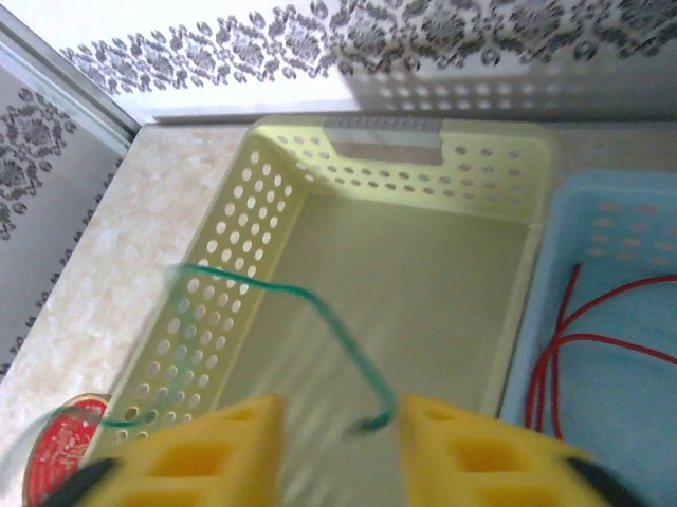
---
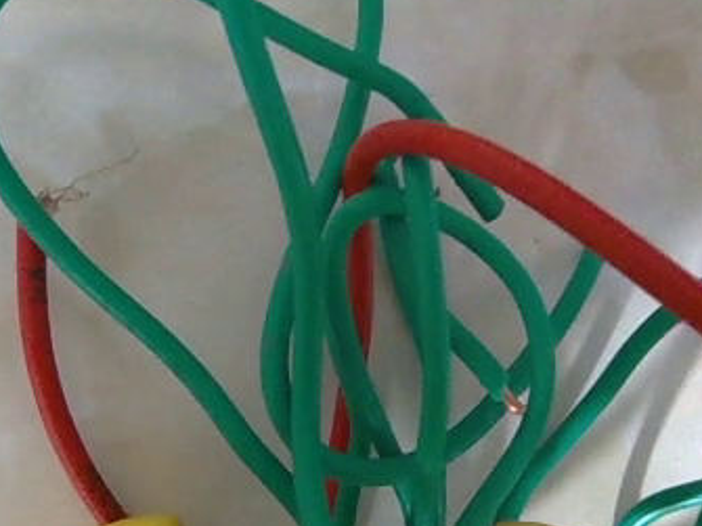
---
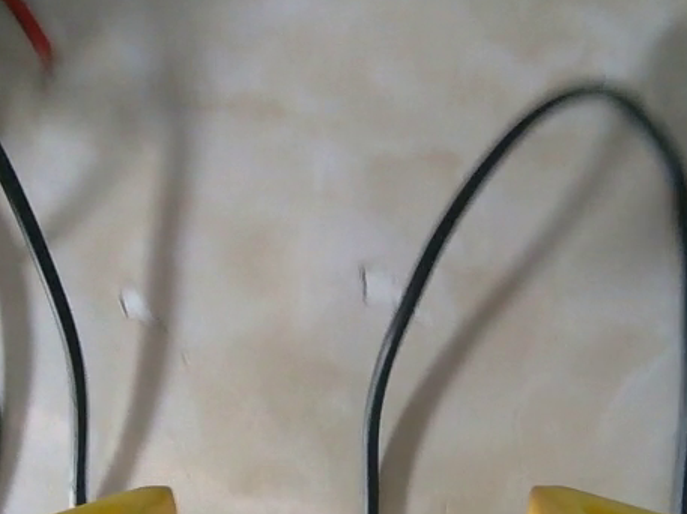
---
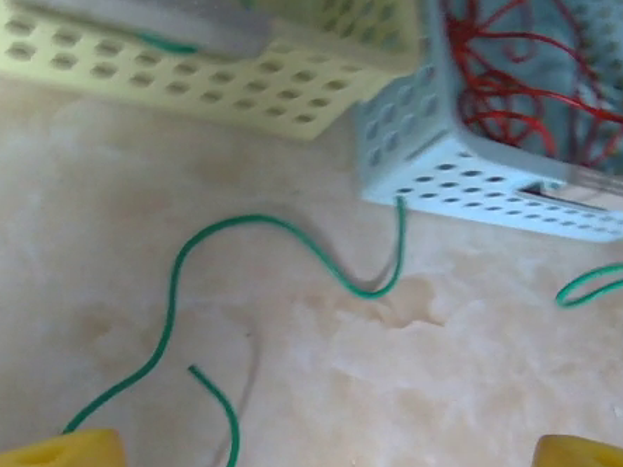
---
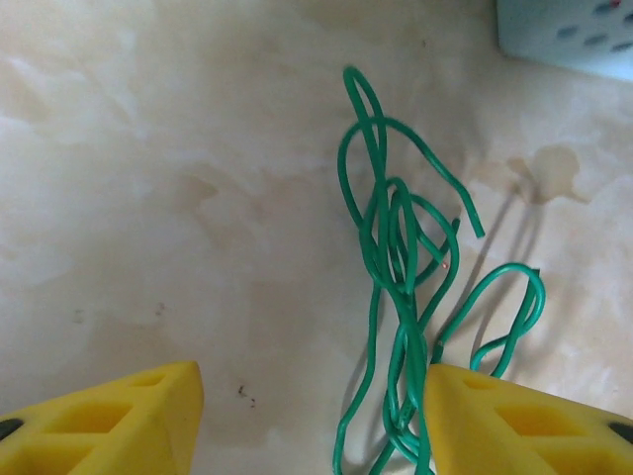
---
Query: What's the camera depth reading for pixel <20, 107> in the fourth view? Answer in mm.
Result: 228
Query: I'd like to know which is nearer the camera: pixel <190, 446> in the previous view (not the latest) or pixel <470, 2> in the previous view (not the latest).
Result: pixel <190, 446> in the previous view (not the latest)
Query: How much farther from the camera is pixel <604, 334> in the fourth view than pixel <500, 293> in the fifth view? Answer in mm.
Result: 182
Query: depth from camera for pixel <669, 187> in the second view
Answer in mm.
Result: 116
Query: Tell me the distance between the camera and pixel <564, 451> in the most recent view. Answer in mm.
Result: 58
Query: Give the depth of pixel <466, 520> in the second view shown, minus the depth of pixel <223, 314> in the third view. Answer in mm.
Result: -28
